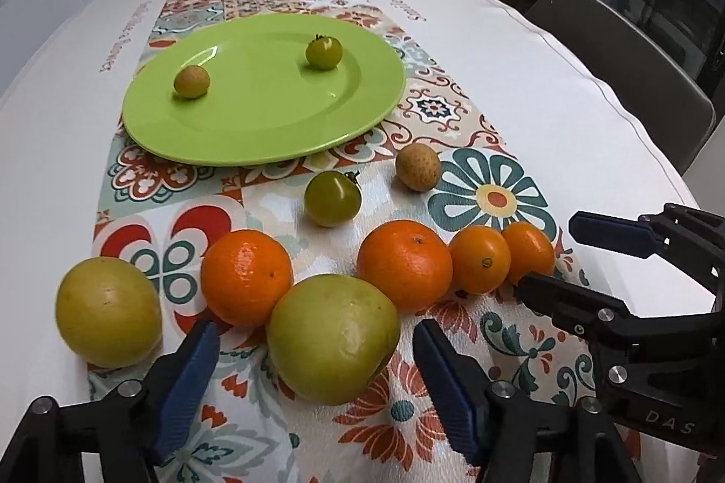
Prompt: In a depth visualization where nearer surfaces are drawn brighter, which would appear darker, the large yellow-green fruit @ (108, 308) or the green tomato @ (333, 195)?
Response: the green tomato

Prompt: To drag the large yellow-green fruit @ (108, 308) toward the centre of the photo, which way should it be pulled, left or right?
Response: right

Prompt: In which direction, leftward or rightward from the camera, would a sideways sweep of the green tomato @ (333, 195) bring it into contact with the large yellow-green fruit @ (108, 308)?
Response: leftward

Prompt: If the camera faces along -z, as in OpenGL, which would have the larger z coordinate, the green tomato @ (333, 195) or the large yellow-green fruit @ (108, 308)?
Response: the large yellow-green fruit

